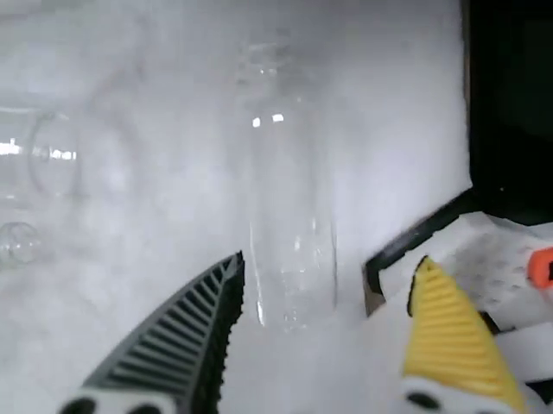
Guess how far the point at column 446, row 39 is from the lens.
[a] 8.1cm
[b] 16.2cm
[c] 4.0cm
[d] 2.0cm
[b] 16.2cm
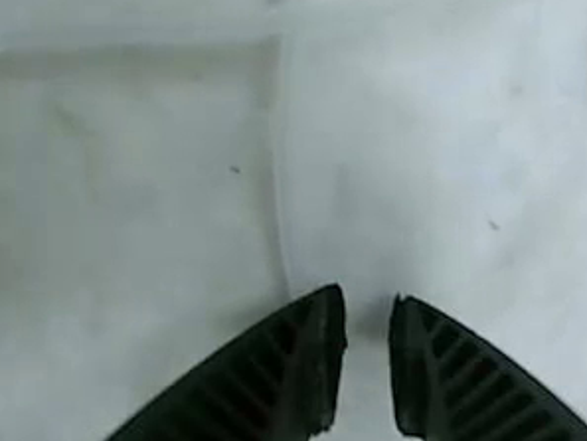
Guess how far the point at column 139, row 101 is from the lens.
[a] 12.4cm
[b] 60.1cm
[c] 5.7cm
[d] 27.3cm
[a] 12.4cm
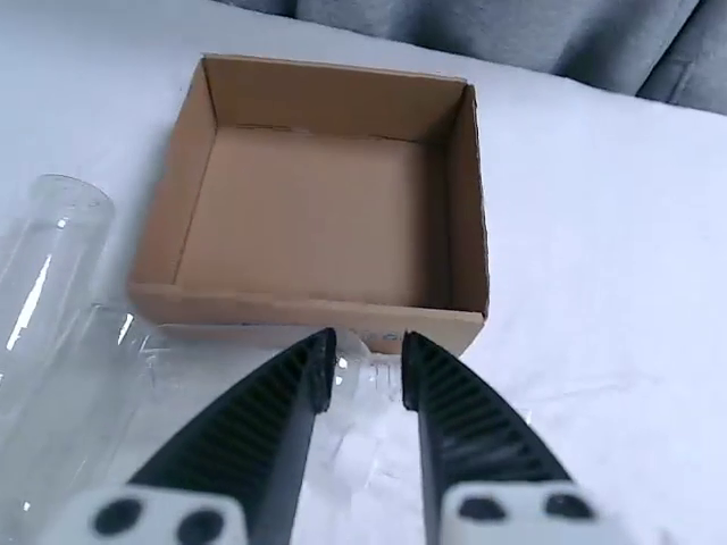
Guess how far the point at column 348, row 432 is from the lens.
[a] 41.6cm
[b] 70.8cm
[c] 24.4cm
[c] 24.4cm
